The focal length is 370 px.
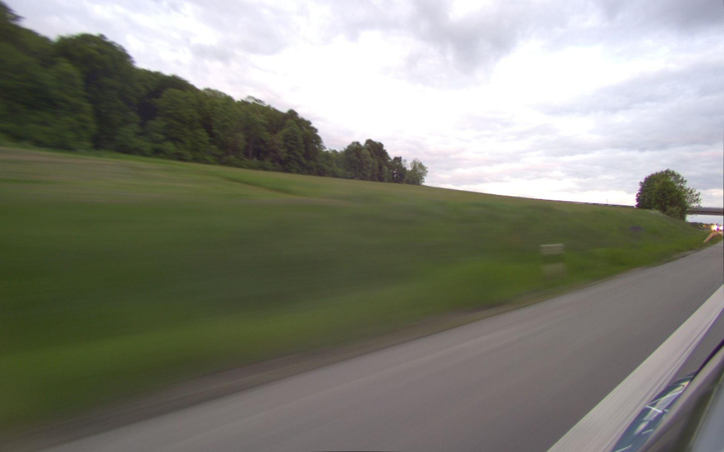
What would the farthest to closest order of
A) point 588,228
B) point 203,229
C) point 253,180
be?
point 253,180 → point 588,228 → point 203,229

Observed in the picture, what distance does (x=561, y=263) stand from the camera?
1080 centimetres

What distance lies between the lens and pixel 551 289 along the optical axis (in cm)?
813

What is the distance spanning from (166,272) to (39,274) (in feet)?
4.82

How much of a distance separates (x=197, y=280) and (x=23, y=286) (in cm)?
202

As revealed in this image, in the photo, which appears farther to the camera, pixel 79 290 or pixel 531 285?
pixel 531 285

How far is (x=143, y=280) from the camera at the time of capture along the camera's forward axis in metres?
5.19

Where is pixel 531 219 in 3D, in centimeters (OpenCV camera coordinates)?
(757, -8, 1625)

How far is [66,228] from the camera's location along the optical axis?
5830 millimetres

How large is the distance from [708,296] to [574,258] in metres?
4.50

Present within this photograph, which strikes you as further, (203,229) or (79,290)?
(203,229)

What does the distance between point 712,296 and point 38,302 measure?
456 inches

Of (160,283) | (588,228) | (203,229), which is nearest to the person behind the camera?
(160,283)

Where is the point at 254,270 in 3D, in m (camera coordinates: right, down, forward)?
(-1.73, 0.79, 6.29)

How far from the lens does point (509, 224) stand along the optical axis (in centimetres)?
1375

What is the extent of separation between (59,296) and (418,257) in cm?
662

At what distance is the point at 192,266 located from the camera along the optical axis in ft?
20.0

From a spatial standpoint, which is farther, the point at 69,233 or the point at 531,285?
the point at 531,285

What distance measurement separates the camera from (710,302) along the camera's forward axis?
23.6ft

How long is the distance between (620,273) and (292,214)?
9.61m

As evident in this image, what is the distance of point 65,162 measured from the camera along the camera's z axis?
80.6ft

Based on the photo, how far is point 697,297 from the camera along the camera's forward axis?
766 centimetres

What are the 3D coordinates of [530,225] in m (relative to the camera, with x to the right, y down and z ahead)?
(7.10, 0.13, 15.33)
